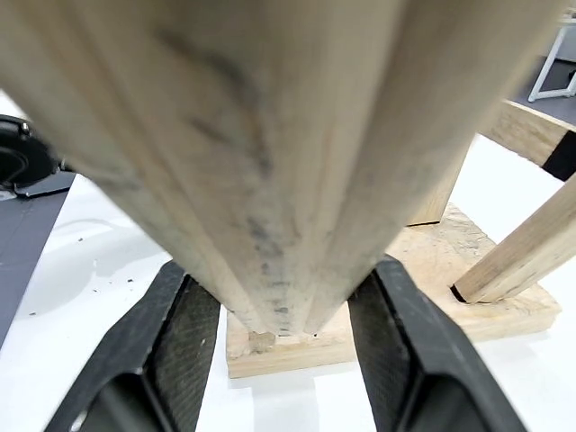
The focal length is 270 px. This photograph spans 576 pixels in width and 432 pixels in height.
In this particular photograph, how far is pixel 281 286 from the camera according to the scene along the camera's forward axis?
0.071m

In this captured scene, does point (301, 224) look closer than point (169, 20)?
No

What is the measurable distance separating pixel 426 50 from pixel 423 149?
0.057 ft

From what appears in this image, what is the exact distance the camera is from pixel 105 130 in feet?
0.175

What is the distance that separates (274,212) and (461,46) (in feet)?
0.143

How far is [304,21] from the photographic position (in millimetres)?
45

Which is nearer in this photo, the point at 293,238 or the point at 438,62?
the point at 438,62

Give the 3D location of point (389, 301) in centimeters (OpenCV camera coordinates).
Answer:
(2.6, 1.7, 6.9)

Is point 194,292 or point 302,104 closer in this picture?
point 302,104

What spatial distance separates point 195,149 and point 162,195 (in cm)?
1.3

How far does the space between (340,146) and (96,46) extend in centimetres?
4.5

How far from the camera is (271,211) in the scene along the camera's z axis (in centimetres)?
6.0

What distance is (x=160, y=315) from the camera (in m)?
0.066

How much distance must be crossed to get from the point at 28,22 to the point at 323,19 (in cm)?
4.5

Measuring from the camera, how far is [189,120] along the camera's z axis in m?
0.063

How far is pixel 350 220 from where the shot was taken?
0.213 feet

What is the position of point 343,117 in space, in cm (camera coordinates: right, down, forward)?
(1.3, -2.5, 5.8)

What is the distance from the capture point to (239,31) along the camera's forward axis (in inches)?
1.62

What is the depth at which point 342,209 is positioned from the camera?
2.47 inches

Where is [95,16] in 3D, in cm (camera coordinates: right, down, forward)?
(-2.9, -3.3, 4.1)
